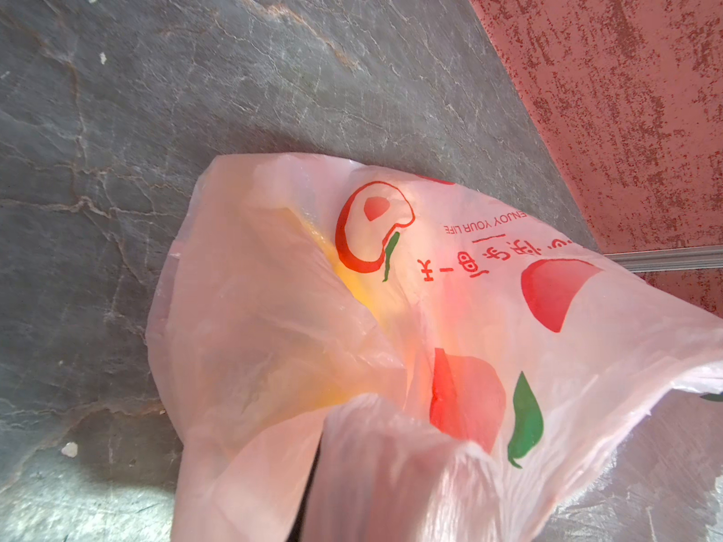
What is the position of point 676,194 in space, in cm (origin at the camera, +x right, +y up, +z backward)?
(56.7, 12.9, -59.8)

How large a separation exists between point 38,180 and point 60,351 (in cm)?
7.5

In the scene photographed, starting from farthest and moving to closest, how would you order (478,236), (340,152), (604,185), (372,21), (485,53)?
(604,185), (485,53), (372,21), (340,152), (478,236)

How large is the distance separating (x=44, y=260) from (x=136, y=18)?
132mm

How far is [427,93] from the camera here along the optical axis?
0.338 m

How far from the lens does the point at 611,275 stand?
176mm

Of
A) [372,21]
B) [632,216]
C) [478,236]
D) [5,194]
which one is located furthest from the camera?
[632,216]

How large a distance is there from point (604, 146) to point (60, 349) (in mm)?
738

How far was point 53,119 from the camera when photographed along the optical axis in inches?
5.30

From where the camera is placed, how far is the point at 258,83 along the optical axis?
0.206 m

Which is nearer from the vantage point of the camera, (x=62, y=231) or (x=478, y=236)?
(x=62, y=231)

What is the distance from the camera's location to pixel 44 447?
126 millimetres

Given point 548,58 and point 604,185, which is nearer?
point 548,58

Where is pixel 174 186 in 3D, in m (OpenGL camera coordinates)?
(-0.108, 0.046, -0.168)

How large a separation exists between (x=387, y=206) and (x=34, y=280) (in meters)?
0.183

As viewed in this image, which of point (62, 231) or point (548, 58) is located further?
point (548, 58)

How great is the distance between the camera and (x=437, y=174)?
0.340 m

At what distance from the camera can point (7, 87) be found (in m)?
0.125

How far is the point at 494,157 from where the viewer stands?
42.9 centimetres

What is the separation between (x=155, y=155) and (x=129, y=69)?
44mm

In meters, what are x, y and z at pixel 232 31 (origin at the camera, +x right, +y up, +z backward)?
(-0.086, 0.149, -0.196)

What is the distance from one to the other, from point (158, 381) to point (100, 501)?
55mm

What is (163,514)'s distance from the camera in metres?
0.155
